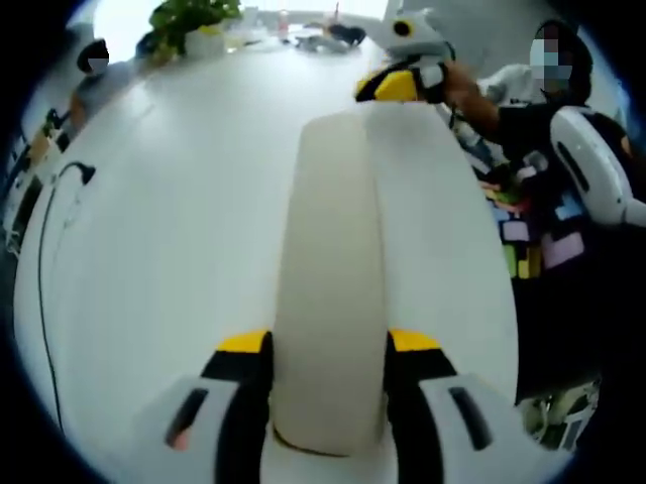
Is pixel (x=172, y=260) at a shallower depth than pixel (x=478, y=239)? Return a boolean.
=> True
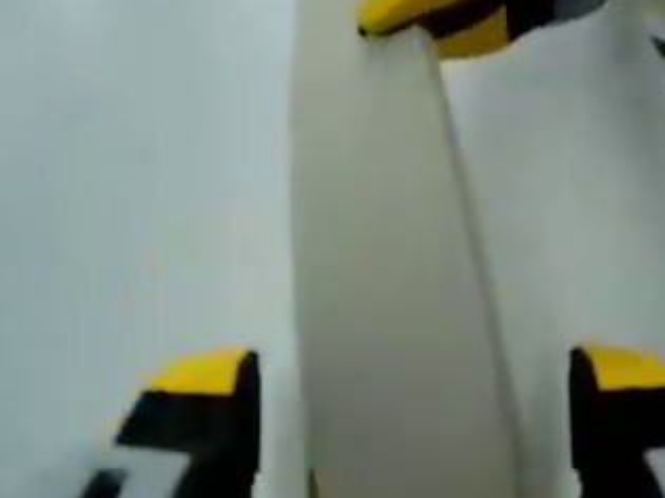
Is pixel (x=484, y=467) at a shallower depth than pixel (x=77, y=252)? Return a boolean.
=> True
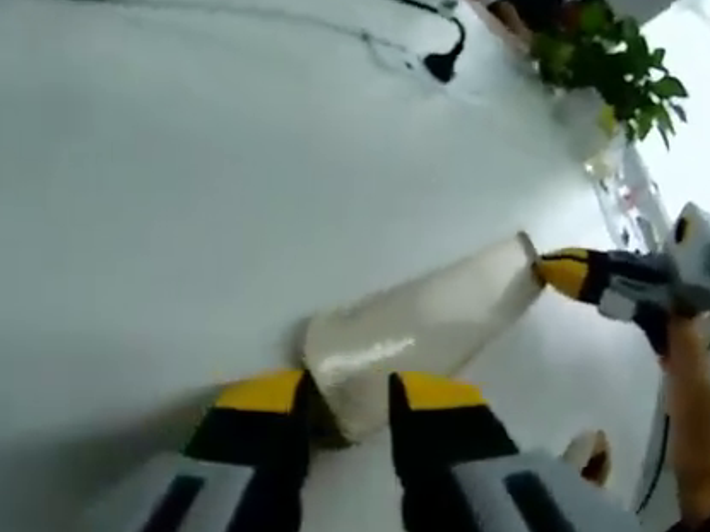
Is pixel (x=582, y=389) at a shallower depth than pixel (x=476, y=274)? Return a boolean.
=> False
